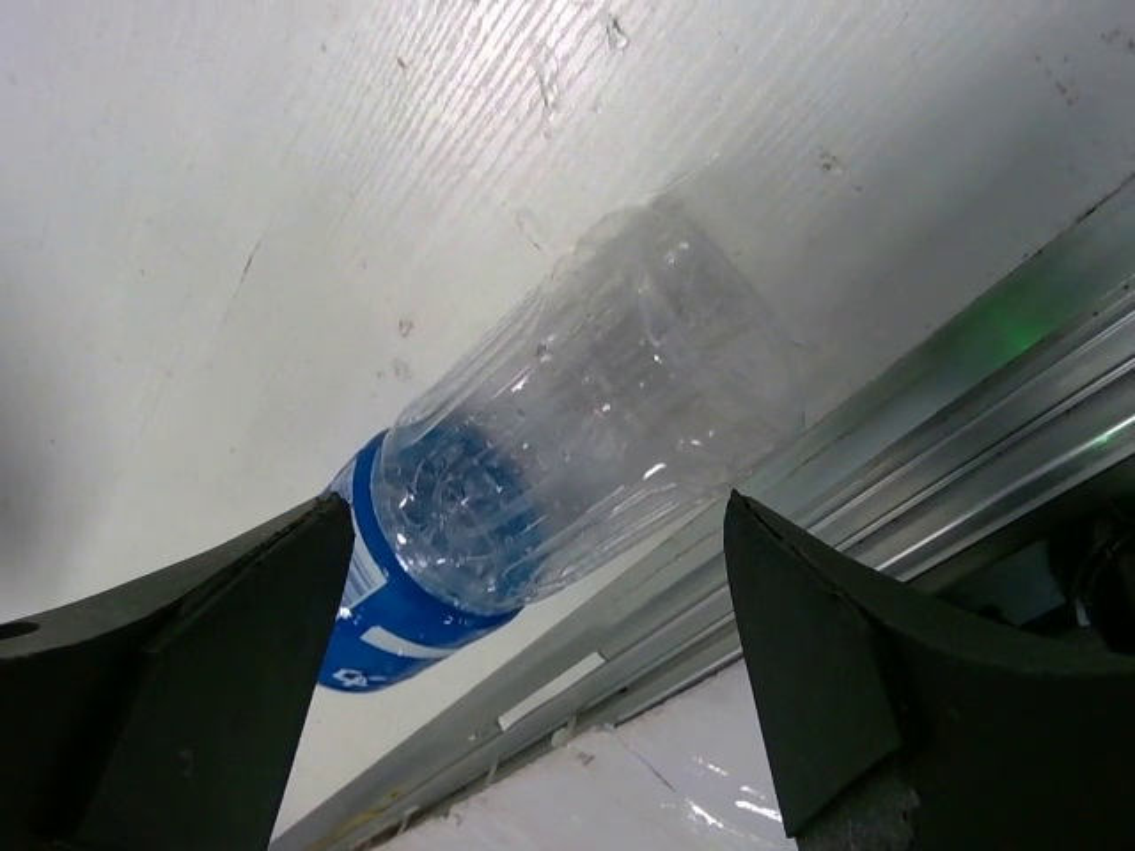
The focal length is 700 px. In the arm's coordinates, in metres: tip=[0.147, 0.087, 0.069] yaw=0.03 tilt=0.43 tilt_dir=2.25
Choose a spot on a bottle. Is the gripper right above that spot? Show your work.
Bottle: at (568, 444)
Where the gripper would land: (603, 388)
Offset right in the image ≈ -0.010 m
Offset up in the image ≈ -0.021 m
Image right, in the arm's axes = (cos(yaw), sin(yaw)) = (cos(0.03), sin(0.03)) = (1.000, 0.030)
Image up, in the arm's axes = (-sin(yaw), cos(yaw)) = (-0.030, 1.000)
Move = offset right · image right + offset up · image up = -0.010 · (1.000, 0.030) + (-0.021) · (-0.030, 1.000) = (-0.009, -0.021) m
New position = tip + move = (0.147, 0.087) + (-0.009, -0.021) = (0.138, 0.066) m
Distance to move = √((-0.009)² + (-0.021)²) = 0.023 m
Lined up (within 0.02 m)? 0.023 ≥ 0.02, so no
